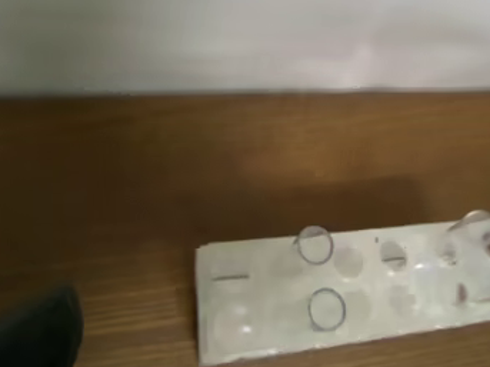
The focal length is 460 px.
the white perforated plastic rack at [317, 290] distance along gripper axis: 10 cm
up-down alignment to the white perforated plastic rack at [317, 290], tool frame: down: 9 cm
